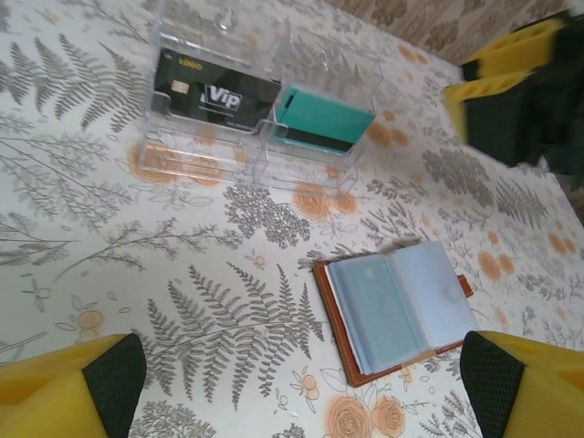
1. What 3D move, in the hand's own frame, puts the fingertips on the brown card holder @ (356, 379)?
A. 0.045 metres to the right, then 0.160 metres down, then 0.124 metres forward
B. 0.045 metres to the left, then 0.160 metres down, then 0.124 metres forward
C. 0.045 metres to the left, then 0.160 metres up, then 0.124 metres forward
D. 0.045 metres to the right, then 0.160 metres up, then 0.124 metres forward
A
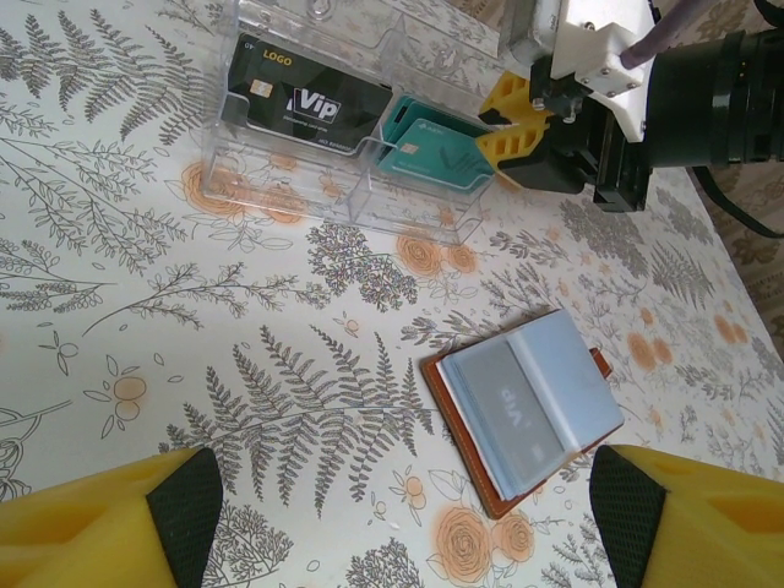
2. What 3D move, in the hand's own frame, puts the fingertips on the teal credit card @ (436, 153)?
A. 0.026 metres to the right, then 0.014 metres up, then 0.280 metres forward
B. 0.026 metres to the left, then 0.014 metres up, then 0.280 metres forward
A
